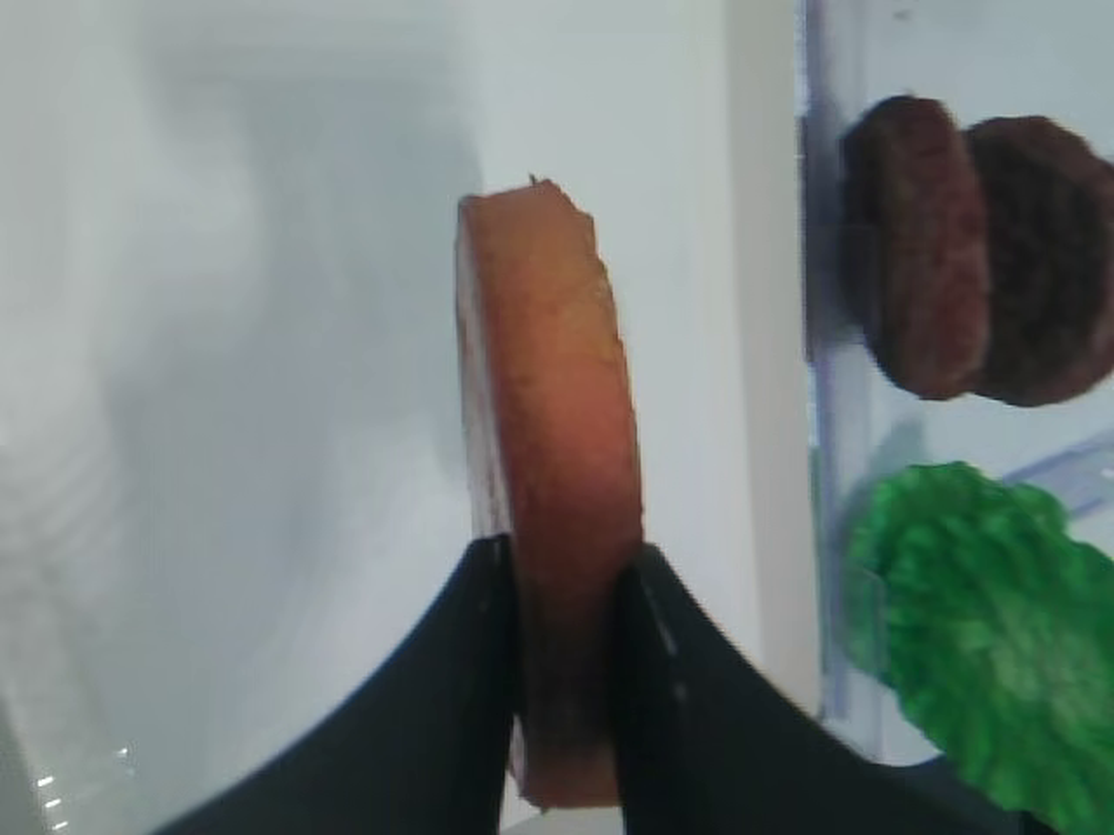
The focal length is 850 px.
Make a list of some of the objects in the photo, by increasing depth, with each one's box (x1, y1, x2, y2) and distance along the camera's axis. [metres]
1. green leafy vegetable: [846, 464, 1114, 835]; 0.296 m
2. clear plastic container: [802, 0, 1114, 765]; 0.306 m

